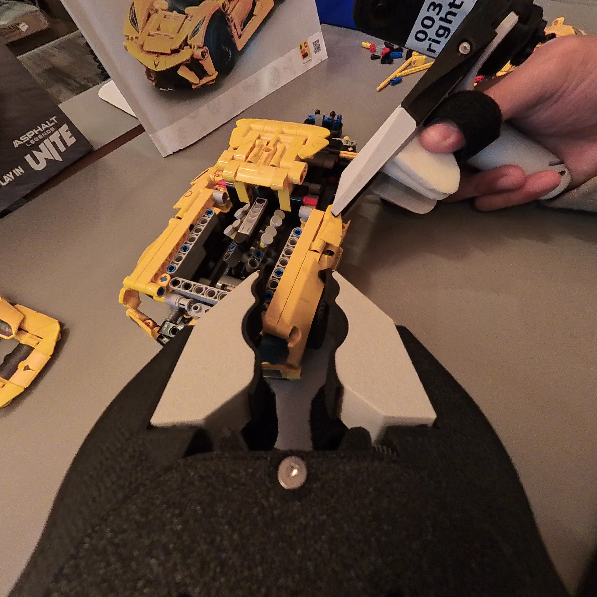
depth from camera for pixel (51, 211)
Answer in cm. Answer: 26.1 cm
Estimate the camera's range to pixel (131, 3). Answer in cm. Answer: 20.7 cm
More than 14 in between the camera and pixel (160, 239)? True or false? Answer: False
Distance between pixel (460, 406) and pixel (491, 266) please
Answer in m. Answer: 0.164 m
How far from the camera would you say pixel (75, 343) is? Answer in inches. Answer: 7.5 in
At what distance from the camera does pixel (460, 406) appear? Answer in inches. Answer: 2.6 in
